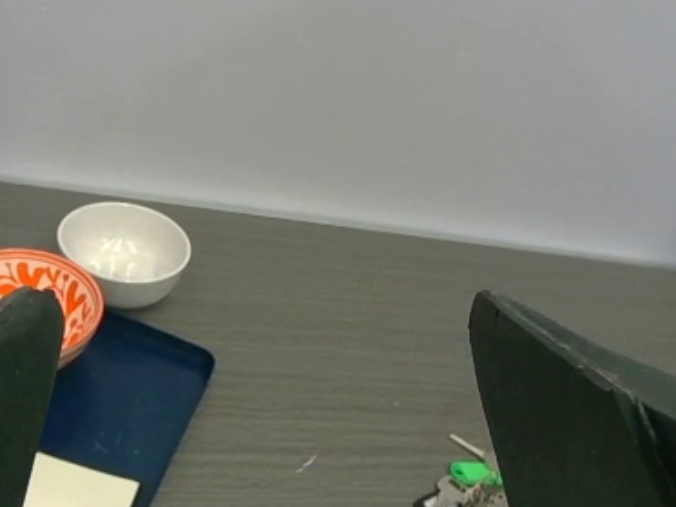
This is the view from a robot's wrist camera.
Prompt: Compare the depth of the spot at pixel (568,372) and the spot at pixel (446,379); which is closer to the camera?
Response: The spot at pixel (568,372) is nearer the lens.

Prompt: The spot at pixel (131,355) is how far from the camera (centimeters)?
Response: About 54.4 centimetres.

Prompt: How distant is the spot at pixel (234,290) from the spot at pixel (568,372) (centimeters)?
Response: Straight line: 56.5 centimetres.

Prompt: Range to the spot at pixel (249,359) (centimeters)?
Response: It's roughly 58.9 centimetres from the lens.

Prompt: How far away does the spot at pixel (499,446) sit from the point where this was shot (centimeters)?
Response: 13.8 centimetres from the camera.

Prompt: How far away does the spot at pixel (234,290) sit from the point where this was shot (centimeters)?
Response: 65.6 centimetres from the camera.

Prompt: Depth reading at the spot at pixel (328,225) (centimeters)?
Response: That's 80.7 centimetres.

